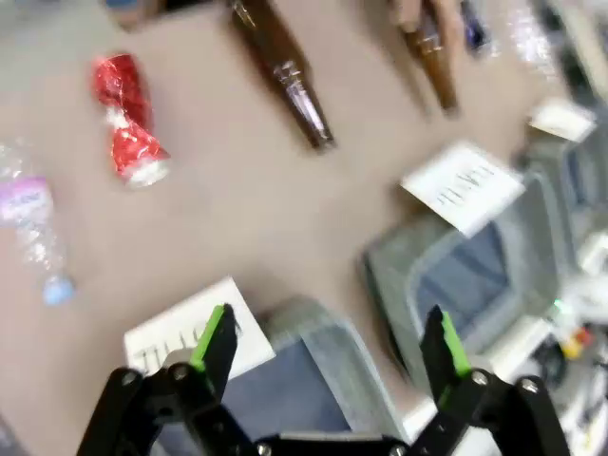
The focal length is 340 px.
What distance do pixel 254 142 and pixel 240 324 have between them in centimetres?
19.3

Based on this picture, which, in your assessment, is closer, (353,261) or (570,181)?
(353,261)

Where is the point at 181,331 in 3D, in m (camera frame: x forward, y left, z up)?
(0.301, 0.114, -0.092)

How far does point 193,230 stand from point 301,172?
0.135 m

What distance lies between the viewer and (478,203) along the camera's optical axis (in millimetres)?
355

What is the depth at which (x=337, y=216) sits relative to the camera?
1.311 feet

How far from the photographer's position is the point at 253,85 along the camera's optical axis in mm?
363

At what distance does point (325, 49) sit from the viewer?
0.393 meters

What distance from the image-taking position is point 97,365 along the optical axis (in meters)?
0.309

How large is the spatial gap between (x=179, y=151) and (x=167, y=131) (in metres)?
0.026

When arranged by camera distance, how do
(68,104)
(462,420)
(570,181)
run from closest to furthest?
(462,420) < (68,104) < (570,181)

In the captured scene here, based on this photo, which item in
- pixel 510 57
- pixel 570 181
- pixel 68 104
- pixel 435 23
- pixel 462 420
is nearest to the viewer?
pixel 462 420

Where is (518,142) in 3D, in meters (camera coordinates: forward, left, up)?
(0.519, -0.383, 0.163)

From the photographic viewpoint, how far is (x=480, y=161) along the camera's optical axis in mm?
401

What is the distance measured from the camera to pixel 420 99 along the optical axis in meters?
0.442

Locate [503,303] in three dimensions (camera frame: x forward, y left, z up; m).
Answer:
(0.486, -0.323, -0.114)

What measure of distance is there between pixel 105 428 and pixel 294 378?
0.330 metres

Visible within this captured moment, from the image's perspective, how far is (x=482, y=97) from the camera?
1.599ft

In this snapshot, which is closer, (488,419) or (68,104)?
(488,419)

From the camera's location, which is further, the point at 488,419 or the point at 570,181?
the point at 570,181

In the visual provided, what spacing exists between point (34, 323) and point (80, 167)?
0.584 feet

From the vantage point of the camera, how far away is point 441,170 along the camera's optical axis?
1.306 ft

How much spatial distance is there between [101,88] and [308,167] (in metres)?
0.239
